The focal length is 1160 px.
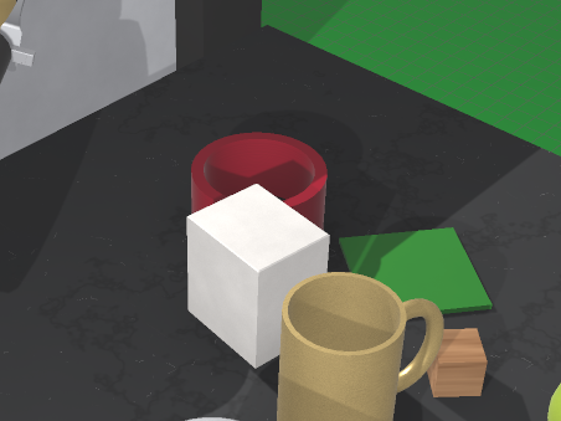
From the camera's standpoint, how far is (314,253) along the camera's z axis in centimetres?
69.0

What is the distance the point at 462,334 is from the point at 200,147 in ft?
0.95

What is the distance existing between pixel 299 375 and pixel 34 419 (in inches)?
6.63

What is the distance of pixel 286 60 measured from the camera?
1010mm

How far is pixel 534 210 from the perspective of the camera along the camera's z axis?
848 mm

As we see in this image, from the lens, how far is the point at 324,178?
0.79 m

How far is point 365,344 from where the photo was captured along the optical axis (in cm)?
65.8

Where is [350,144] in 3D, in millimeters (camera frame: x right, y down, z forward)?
(55, -51, 908)

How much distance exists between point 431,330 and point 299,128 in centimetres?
30.7

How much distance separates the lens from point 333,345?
66.6 cm

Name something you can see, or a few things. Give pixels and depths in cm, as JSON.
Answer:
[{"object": "block", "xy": [458, 364], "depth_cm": 68.0}, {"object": "box", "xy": [250, 267], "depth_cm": 66.6}, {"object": "tile", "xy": [420, 267], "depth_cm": 78.5}, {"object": "mug", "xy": [345, 388], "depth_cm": 59.8}]

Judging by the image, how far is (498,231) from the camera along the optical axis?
2.710 feet

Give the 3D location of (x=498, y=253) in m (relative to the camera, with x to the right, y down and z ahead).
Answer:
(0.150, 0.030, 0.806)

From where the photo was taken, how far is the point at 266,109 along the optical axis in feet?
3.10

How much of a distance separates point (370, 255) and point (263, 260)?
0.14m
